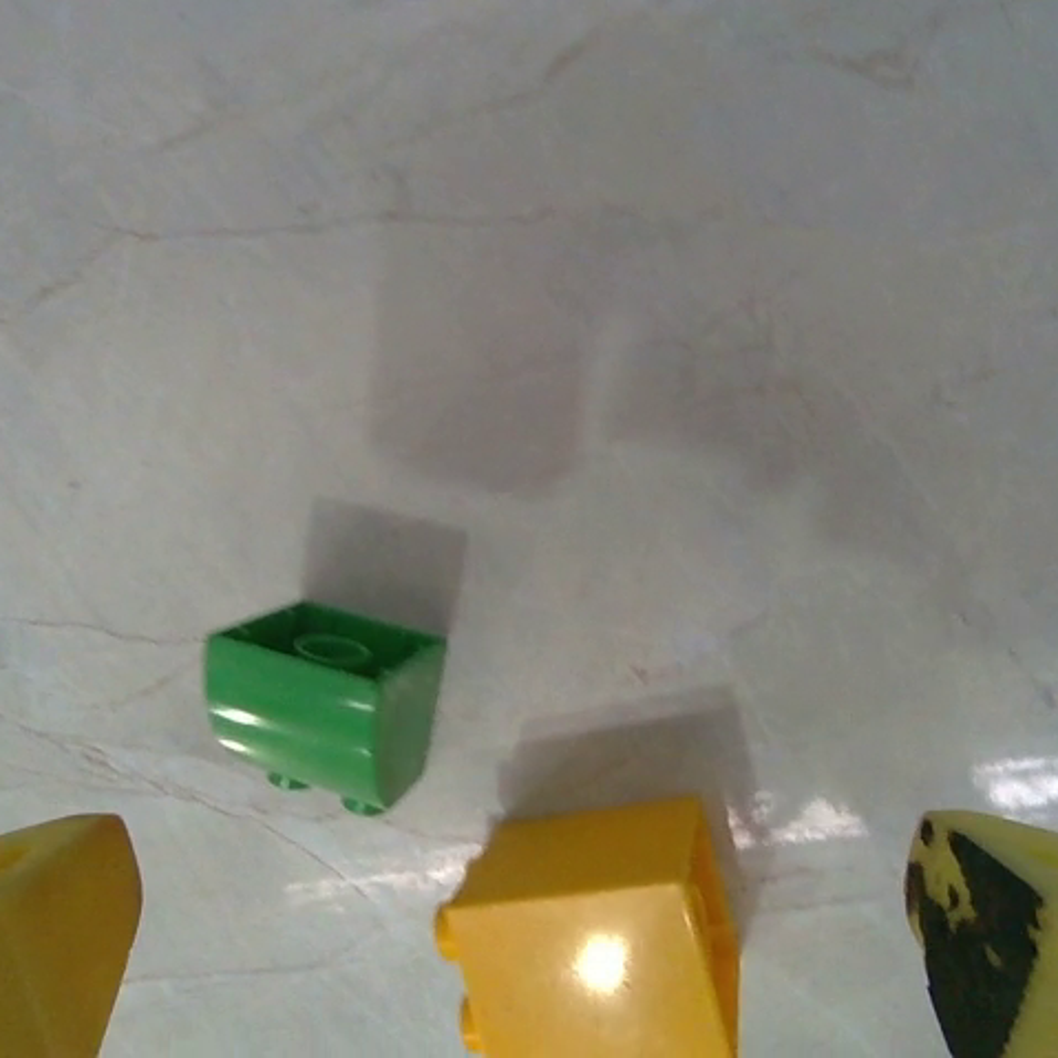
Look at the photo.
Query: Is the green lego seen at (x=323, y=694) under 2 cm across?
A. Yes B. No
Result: B.
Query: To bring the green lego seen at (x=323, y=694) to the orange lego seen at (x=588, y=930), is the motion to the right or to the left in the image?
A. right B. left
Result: A.
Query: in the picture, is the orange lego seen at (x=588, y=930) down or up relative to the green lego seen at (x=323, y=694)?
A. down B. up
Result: A.
